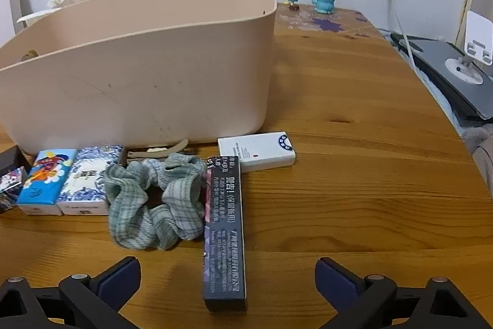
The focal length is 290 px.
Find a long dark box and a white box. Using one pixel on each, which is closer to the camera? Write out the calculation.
Long dark box: pixel (224, 231), depth ≈ 18.1 cm
White box: pixel (257, 152), depth ≈ 23.5 cm
Depths: 18.1 < 23.5
Closer to the camera: long dark box
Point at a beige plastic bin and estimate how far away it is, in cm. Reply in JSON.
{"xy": [139, 85], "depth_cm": 19.5}
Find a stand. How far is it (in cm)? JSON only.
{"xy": [472, 74], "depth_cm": 43.7}
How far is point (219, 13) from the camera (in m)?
0.32
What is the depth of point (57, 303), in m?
0.08
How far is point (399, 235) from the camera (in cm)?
19.5
